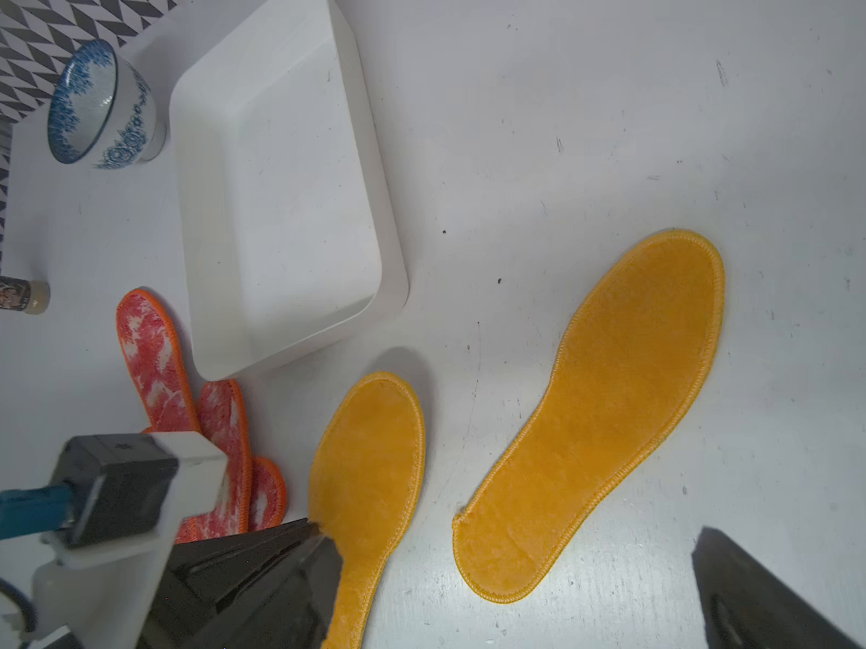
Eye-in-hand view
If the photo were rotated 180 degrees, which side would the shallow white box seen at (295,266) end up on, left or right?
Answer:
right
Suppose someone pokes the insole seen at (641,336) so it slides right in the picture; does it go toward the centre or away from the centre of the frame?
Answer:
away from the centre
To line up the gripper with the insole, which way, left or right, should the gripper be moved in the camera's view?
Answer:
right
